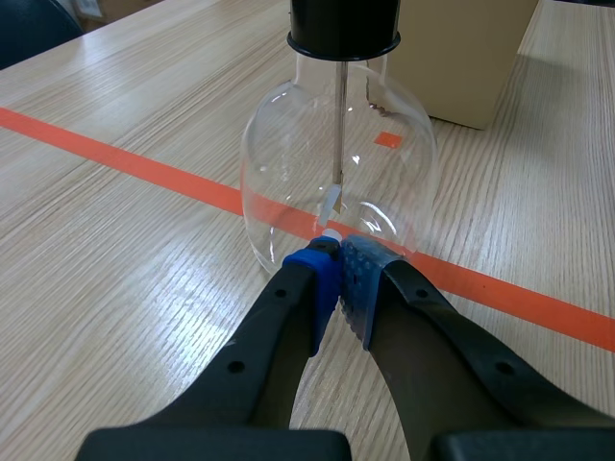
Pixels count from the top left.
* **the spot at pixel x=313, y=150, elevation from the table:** 0.08 meters
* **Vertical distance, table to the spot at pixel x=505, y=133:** 0.00 meters
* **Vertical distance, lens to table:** 0.17 meters
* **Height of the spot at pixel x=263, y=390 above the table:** 0.09 meters
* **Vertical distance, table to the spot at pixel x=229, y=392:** 0.09 meters
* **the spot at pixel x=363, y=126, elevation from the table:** 0.09 meters
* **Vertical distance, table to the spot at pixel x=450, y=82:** 0.03 meters
